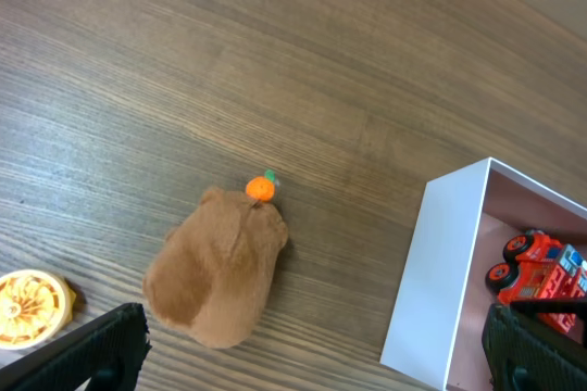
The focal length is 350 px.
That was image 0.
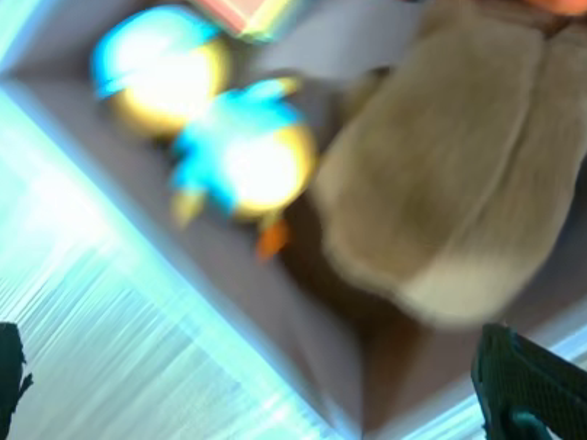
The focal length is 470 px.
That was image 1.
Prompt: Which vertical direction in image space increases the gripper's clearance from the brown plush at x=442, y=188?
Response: Down.

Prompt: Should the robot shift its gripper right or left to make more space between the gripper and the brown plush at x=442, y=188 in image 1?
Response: Left.

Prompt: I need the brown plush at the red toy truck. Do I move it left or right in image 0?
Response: Right.

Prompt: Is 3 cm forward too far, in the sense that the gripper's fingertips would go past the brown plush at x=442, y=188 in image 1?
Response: Nope.

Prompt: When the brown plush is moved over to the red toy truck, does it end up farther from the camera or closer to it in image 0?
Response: Farther.

